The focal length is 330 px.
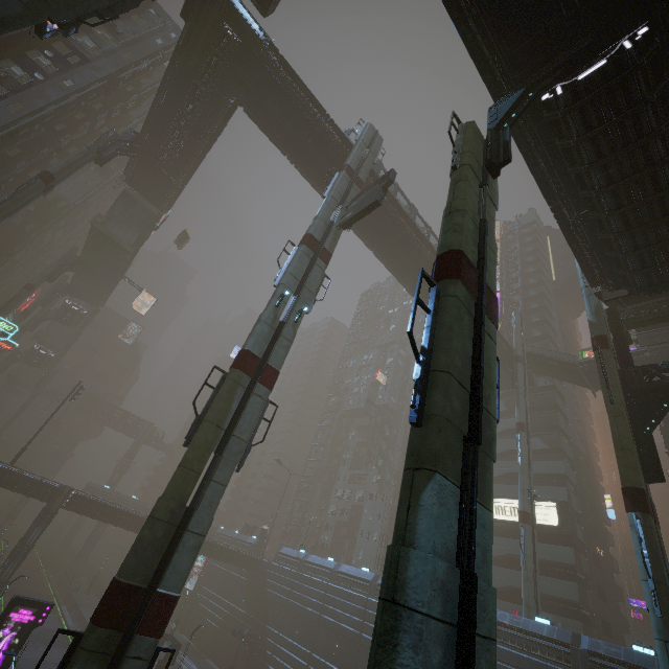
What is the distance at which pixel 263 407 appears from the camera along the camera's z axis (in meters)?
15.4

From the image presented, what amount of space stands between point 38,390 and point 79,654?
7691 centimetres

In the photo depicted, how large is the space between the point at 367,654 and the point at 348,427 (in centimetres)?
4396

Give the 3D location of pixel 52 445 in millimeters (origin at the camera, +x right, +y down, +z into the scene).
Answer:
(-66691, 26355, 79188)

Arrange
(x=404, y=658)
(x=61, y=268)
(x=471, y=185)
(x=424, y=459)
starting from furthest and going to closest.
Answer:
(x=61, y=268), (x=471, y=185), (x=424, y=459), (x=404, y=658)

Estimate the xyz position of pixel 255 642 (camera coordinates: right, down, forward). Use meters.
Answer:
(-9.28, 36.18, 39.31)

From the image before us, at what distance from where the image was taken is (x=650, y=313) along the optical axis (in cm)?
2225

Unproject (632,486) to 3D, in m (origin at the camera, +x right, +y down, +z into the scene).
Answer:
(13.63, 6.95, 15.28)

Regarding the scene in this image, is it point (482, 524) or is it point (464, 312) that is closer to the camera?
point (482, 524)

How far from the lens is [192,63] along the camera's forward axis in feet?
86.9

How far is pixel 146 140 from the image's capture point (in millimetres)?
33750

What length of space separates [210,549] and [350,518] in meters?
25.4

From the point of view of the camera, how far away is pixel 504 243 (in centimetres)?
6662

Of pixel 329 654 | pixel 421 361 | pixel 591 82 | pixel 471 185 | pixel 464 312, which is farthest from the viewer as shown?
pixel 329 654

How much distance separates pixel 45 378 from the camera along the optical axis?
68.0m

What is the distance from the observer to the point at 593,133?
12656 mm

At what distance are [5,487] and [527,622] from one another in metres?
48.0

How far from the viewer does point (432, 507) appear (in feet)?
16.1

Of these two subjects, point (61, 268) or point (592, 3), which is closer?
point (592, 3)

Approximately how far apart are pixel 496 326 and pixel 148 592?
13192 mm

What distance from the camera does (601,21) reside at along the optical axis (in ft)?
37.2

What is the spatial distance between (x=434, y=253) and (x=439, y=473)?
109ft

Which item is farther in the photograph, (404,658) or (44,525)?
(44,525)
